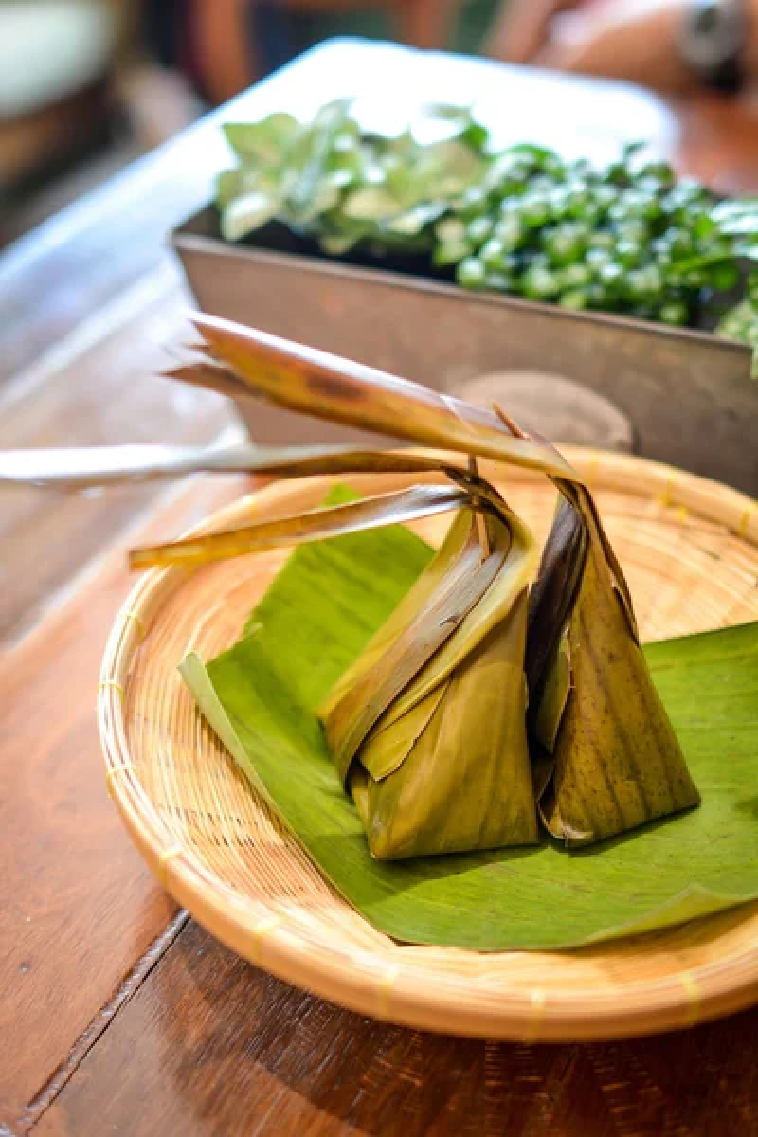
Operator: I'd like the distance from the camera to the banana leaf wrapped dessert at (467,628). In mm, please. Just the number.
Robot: 362
